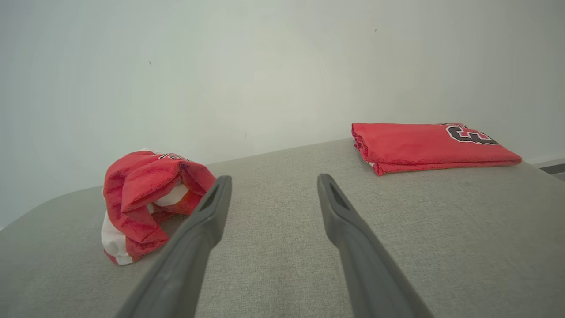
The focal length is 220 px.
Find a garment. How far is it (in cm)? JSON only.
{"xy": [141, 194], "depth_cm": 21.9}
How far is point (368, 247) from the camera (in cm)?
7.0
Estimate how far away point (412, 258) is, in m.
0.205
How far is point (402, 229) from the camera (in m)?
0.233
